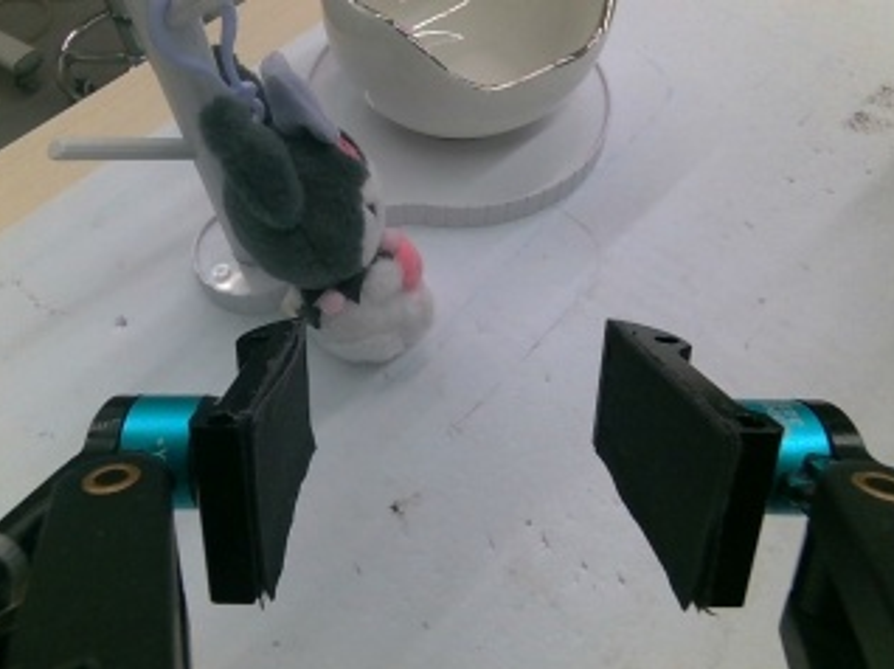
How wide is the plush toy @ (302, 203) where the fingers would close on it?
A. 2.0 in B. 7.4 in C. 4.7 in D. 3.1 in
A
Need the closer of the plush toy @ (302, 203) and the white egg-shaped bowl @ (501, 66) to the camera.
A. the white egg-shaped bowl B. the plush toy
B
How much is the distance from the white egg-shaped bowl @ (501, 66) to the plush toy @ (302, 203)?
A. 6.9 in B. 3.5 in
A
